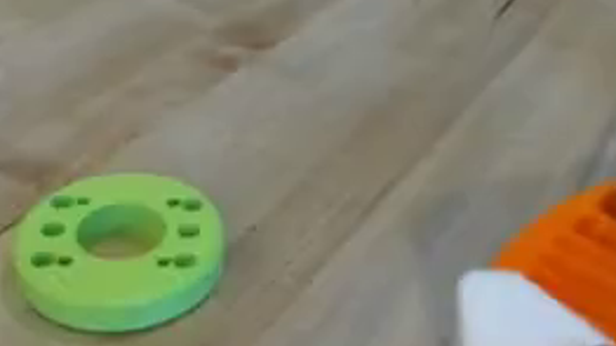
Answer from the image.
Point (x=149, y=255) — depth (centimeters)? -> Around 38.3 cm.
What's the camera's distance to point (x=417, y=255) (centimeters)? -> Around 42.1 cm.
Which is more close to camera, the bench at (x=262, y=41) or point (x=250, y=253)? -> Point (x=250, y=253).
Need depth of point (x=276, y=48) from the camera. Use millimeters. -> Around 577 mm.
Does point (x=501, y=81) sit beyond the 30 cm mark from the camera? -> Yes.
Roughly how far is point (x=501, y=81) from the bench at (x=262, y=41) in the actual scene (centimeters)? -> Around 16.4 cm.
